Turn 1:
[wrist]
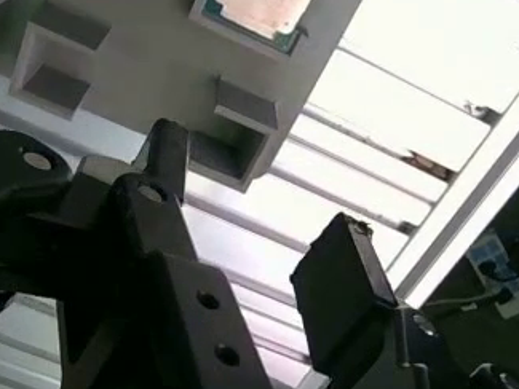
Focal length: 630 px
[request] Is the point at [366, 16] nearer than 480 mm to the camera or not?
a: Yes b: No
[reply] a
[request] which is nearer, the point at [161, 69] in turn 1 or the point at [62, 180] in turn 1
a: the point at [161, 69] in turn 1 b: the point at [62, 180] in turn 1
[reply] b
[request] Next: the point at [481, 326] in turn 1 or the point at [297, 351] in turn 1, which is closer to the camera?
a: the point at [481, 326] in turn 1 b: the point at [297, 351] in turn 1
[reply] b
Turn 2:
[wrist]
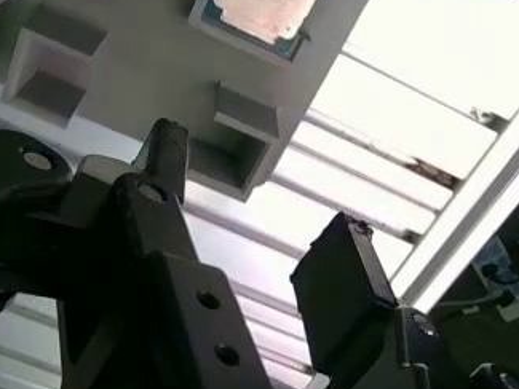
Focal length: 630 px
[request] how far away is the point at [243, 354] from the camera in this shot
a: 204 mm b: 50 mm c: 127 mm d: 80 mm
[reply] d
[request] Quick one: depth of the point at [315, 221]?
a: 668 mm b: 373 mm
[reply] b
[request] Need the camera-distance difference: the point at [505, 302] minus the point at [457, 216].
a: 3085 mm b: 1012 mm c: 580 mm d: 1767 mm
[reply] b
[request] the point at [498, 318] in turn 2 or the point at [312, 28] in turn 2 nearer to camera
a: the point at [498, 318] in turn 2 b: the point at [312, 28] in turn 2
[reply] b
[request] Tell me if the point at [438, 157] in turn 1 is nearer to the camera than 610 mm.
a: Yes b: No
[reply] a
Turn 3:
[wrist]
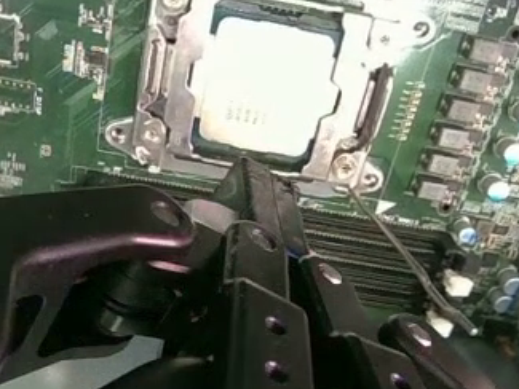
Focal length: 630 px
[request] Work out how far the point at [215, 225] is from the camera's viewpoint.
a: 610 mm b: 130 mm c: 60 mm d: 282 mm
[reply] b
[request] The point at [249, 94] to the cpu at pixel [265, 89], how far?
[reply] 6 mm
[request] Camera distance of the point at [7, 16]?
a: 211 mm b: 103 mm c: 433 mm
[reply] a
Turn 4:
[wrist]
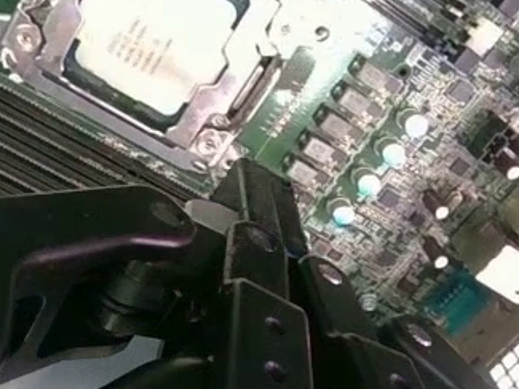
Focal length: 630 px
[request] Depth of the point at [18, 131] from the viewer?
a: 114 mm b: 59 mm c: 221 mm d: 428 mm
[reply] c
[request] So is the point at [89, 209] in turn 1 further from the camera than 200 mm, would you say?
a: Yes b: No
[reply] b
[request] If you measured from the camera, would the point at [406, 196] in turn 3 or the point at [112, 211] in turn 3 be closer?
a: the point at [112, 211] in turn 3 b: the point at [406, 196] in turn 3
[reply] a
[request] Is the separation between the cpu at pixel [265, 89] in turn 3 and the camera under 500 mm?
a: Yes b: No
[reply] a
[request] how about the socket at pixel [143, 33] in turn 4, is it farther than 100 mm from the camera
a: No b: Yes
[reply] b
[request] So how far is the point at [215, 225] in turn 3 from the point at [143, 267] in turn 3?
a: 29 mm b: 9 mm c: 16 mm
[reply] a
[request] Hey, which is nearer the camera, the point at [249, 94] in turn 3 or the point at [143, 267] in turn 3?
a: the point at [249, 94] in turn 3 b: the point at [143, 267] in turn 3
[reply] b
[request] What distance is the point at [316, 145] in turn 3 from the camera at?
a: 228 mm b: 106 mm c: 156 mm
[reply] a
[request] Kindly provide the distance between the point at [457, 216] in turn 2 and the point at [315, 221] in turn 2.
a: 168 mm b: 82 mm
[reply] b
